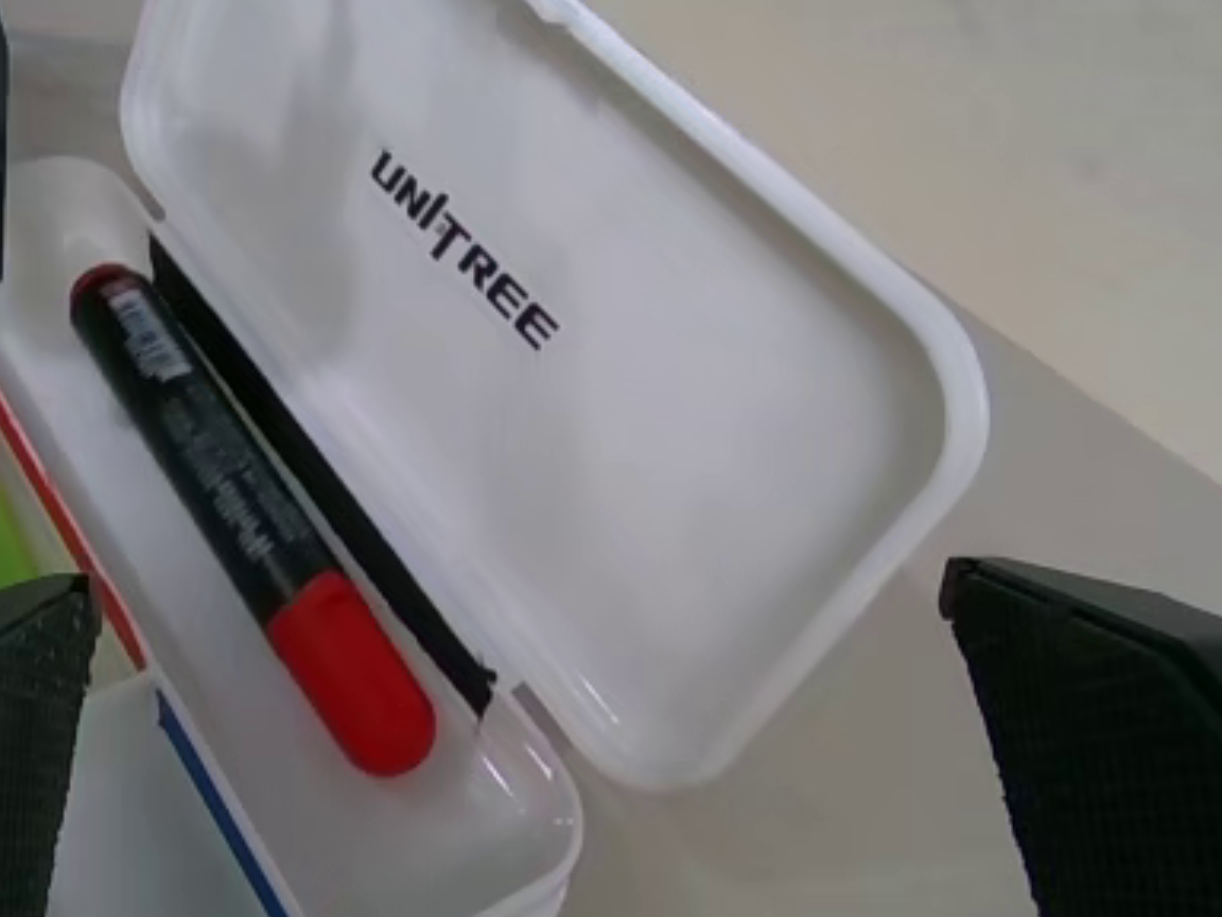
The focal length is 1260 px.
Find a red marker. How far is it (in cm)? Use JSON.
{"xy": [342, 660], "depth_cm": 20.3}
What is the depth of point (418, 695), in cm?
20.5
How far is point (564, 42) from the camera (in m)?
0.17
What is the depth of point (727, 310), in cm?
16.2
